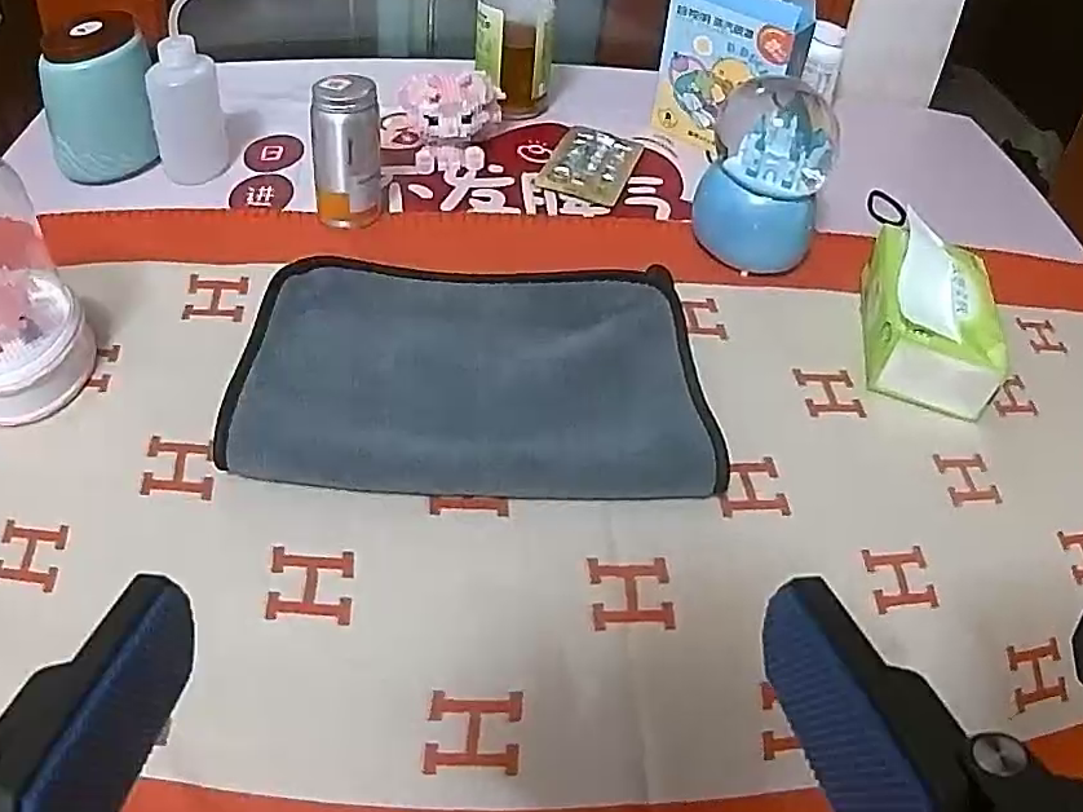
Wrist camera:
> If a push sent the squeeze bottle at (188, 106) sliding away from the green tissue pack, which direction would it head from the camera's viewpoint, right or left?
Left.
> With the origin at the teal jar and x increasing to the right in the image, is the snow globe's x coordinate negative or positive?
Positive.
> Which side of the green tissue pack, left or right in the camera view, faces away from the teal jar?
Right.
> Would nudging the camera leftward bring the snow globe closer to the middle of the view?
No.
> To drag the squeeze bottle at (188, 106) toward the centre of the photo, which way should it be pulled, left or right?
Right.
